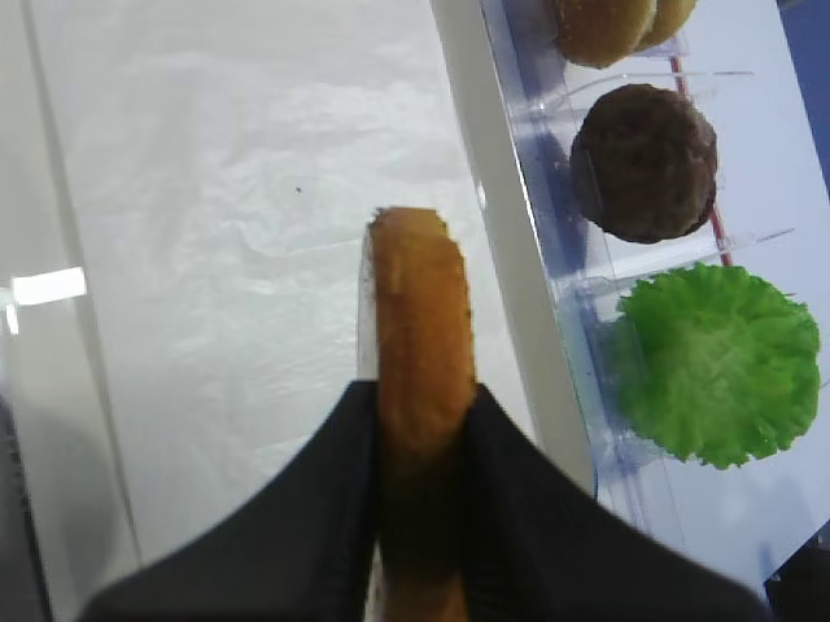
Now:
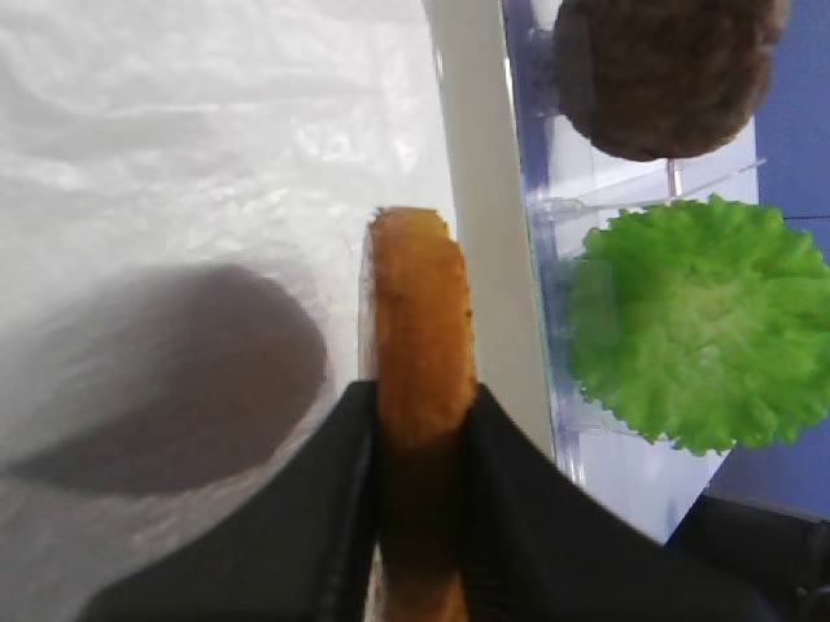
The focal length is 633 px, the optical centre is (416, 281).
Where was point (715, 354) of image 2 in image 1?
[724, 385]
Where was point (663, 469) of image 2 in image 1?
[748, 514]
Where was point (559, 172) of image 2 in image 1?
[594, 258]
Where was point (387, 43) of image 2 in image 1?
[443, 188]
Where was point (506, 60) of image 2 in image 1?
[524, 188]
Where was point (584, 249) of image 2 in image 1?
[619, 313]
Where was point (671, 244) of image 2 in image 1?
[677, 302]
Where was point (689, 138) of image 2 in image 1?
[663, 223]
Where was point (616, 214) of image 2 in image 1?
[635, 284]
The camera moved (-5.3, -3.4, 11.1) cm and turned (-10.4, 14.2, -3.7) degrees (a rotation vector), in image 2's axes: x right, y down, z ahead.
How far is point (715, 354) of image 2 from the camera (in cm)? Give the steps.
Same point in image 1: (724, 385)
Lens distortion: small
With the camera's turn undone = (724, 385) rotated by (10.4, -14.2, 3.7) degrees = (542, 278)
Shift in x = 542 - 715 = -173 px
Pixels from centre = 542 - 416 = 126 px
Depth = (focal length * move right - pixels from centre * move ahead) / shift = (633 * (-5.3) - 126 * 11.1) / (-173) = (-3354.9 - 1398.6) / (-173) = -4753.5 / (-173) = 27.5 cm
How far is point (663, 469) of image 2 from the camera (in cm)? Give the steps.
Same point in image 1: (748, 514)
Lens distortion: small
With the camera's turn undone = (748, 514) rotated by (10.4, -14.2, 3.7) degrees = (547, 389)
Shift in x = 547 - 663 = -116 px
Pixels from centre = 547 - 416 = 131 px
Depth = (focal length * move right - pixels from centre * move ahead) / shift = (633 * (-5.3) - 131 * 11.1) / (-116) = (-3354.9 - 1454.1) / (-116) = -4809 / (-116) = 41.5 cm
